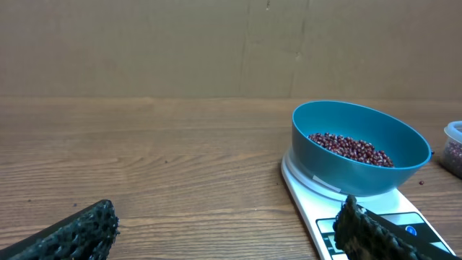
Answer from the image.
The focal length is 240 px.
Question: Which way should the end effector shift to line up with the bowl near (363, 180), left or right?
Answer: Right.

Question: Could you work out how far sideways the hand needs to shift to line up with the white scale near (318, 198)?
Answer: 11.3cm right.

Question: How far should I advance the hand so its fingertips are level with the bowl near (363, 180)?
Answer: 13.6cm.

Question: How much reach is still needed along the approach axis to get level with the white scale near (318, 198)?
Answer: 16.4cm.

